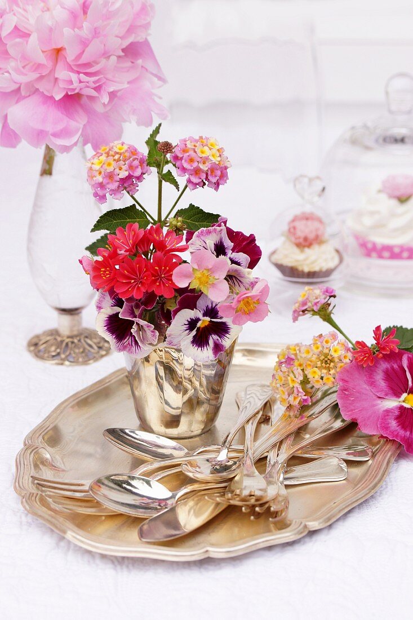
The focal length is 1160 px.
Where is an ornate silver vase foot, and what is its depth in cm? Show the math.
Position in the image: (69, 342)
Edge pixels: (27, 342), (108, 342)
Apparent size = 108 − 27 = 81 px
Actual size ≈ 6.9 cm
Distance = focal length × actual size ÷ apparent size = 1160 × 6.9 ÷ 81 = 98.8 cm
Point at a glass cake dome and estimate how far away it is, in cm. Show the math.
Position in the image: (304, 237)
Edge pixels: (304, 175), (304, 283)
Apparent size = 283 − 175 = 108 px
Actual size ≈ 10.3 cm
Distance = focal length × actual size ÷ apparent size = 1160 × 10.3 ÷ 108 = 110.6 cm
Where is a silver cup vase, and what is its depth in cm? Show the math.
Position in the image: (178, 390)
Edge pixels: (132, 394), (225, 386)
Apparent size = √((225 − 132)² + (394 − 386)²) = 93 px
Actual size ≈ 6.4 cm
Distance = focal length × actual size ÷ apparent size = 1160 × 6.4 ÷ 93 = 79.8 cm
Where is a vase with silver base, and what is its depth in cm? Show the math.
Position in the image: (62, 258)
Edge pixels: (59, 154), (66, 364)
Apparent size = √((66 − 59)² + (364 − 154)²) = 210 px
Actual size ≈ 17.2 cm
Distance = focal length × actual size ÷ apparent size = 1160 × 17.2 ÷ 210 = 95.0 cm
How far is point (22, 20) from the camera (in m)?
0.840
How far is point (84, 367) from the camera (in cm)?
96.9
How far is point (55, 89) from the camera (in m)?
0.856
